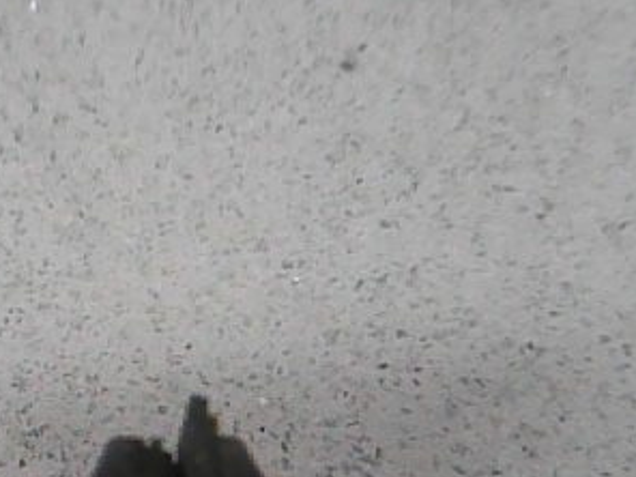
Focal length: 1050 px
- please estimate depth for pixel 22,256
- About 30.4 cm
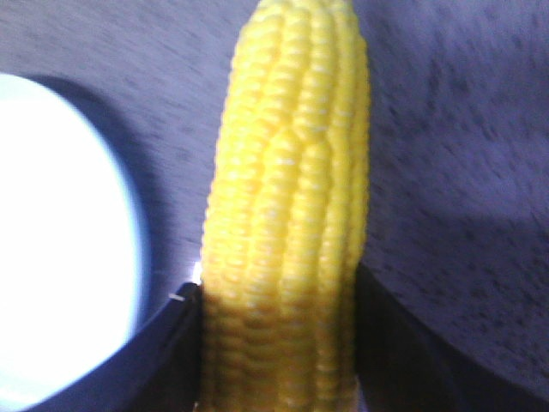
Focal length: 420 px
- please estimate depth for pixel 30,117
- About 22.6 cm
